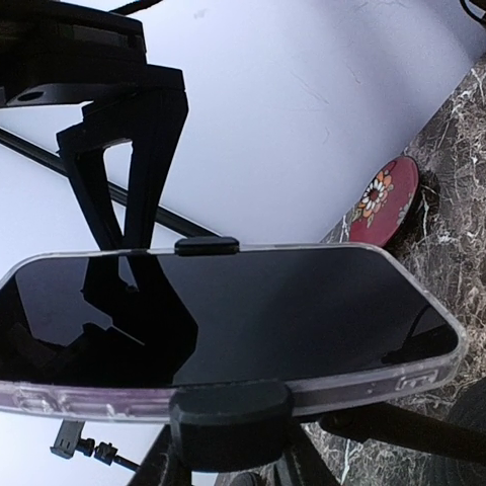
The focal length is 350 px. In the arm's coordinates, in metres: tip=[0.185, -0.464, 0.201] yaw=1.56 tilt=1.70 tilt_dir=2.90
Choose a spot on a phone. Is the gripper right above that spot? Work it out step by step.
Phone: pixel (88, 336)
Spot straight below the gripper: (231, 428)
Offset right in the picture: about 0.009 m (measured in the arm's xy plane; from this camera angle, the point appears left of the landing spot)
Offset up in the picture: about -0.003 m
Picture right, in the arm's axes = (cos(yaw), sin(yaw)) = (cos(1.56), sin(1.56)) = (0.011, 1.000)
Picture up, in the arm's axes = (-sin(yaw), cos(yaw)) = (-1.000, 0.011)
Move = offset right * picture right + offset up * picture up = 0.009 * (0.011, 1.000) + (-0.003) * (-1.000, 0.011) = (0.003, 0.009) m
Goal = tip + move = (0.185, -0.464) + (0.003, 0.009) = (0.188, -0.455) m
Distance to move = sqrt(0.003^2 + 0.009^2) = 0.009 m
Lined up (within 0.02 m)? 0.009 < 0.02, so yes
